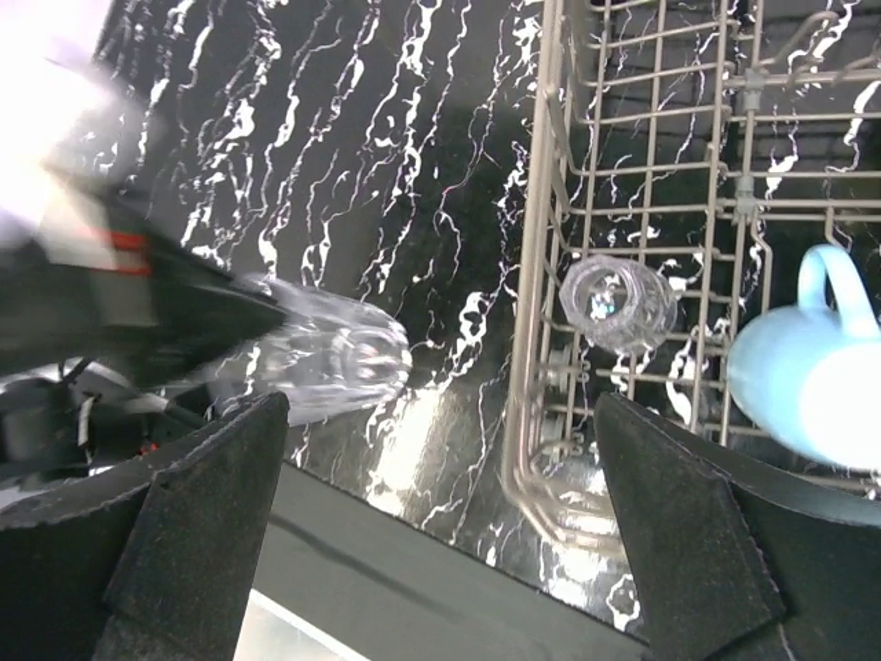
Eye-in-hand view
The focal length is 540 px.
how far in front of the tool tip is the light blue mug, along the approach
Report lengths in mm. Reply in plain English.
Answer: In the gripper's forward direction, the gap from the tips to the light blue mug measures 69 millimetres.
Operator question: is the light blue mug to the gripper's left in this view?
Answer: No
